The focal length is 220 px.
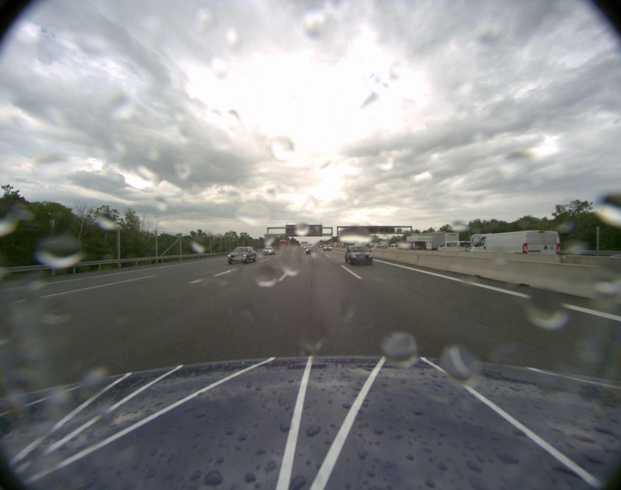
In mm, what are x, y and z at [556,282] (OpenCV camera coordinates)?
(6973, 992, 6215)

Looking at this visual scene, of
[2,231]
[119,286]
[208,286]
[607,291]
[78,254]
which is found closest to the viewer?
[607,291]

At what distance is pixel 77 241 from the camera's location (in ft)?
169

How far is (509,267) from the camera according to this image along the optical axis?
773cm

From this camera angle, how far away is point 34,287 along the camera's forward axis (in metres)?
10.7

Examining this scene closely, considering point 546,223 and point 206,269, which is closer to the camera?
point 206,269

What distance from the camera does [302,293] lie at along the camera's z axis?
24.1 feet

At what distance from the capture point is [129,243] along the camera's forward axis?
56414 mm

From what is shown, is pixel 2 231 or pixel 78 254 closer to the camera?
pixel 2 231

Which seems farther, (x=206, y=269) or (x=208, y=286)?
(x=206, y=269)

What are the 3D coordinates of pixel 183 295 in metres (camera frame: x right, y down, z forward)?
(-4.52, 1.69, 7.66)

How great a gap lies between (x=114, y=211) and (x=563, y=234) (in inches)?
3387

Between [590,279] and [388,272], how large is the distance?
270 inches

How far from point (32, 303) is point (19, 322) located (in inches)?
113

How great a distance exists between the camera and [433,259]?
12.7 meters

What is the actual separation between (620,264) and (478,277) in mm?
4525

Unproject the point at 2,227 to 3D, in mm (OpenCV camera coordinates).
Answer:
(-47546, -3070, 33502)

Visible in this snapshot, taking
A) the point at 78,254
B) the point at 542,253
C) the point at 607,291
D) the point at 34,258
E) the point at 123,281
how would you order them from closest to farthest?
the point at 607,291 < the point at 123,281 < the point at 542,253 < the point at 34,258 < the point at 78,254

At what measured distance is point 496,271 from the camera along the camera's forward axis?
823 centimetres

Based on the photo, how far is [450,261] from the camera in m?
11.1

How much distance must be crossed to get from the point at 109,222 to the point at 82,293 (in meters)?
68.8

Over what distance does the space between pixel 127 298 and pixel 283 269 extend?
857 cm

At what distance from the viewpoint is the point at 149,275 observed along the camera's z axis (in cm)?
1360
